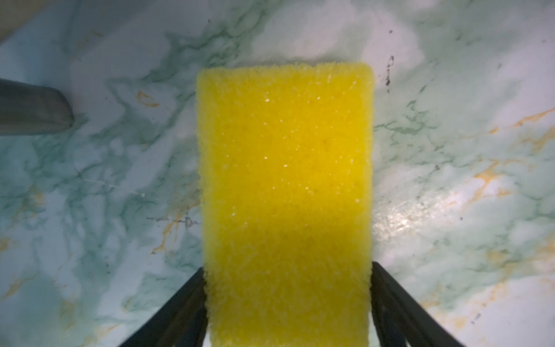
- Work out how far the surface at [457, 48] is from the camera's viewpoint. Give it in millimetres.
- 85 mm
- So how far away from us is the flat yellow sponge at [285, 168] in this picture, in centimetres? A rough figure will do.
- 8 cm
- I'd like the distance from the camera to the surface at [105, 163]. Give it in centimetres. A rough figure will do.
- 10 cm
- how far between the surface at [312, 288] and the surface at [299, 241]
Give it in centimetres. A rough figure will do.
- 2 cm
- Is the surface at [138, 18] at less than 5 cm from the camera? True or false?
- False
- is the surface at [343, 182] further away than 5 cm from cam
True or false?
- True
